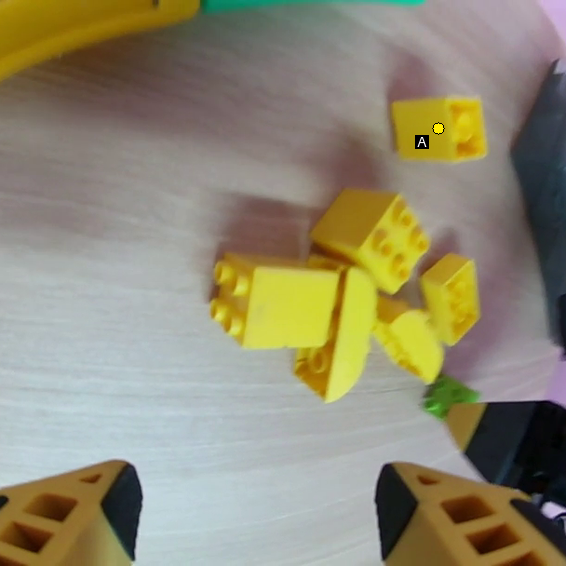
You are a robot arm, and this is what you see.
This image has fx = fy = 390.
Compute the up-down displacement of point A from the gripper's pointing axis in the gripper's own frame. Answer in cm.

Up by 7.9 centimetres

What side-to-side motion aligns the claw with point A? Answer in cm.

Right by 8.5 centimetres

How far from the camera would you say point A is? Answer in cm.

15.7 centimetres

